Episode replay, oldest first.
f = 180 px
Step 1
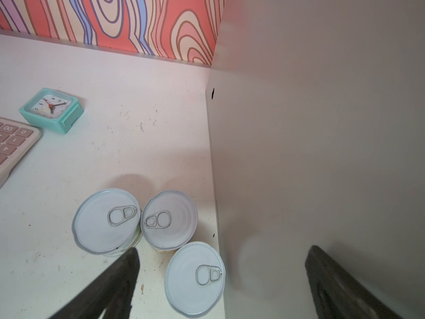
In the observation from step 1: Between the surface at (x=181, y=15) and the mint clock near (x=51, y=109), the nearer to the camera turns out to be the mint clock near (x=51, y=109).
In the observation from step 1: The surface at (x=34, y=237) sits 10 in from the camera.
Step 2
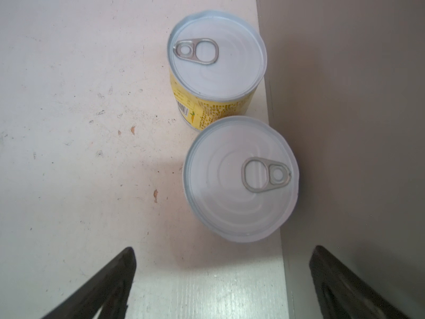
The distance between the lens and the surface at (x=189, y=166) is 5 in.
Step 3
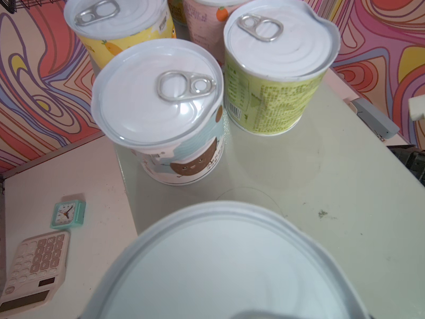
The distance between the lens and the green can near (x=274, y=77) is 4 in.
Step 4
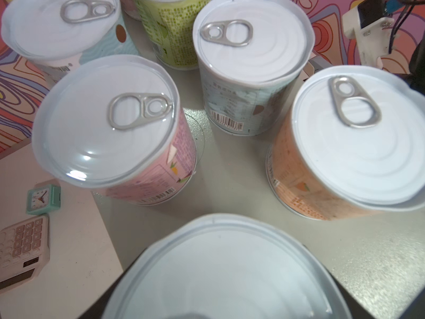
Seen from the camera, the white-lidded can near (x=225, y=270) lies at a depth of 3 in.
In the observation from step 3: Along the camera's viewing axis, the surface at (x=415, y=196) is 5 in out.
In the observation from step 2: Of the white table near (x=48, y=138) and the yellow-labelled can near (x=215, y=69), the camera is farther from the white table.
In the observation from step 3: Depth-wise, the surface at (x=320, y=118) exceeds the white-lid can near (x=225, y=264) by 3 in.
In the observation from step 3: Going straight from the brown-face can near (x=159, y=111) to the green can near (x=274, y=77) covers 3 in.
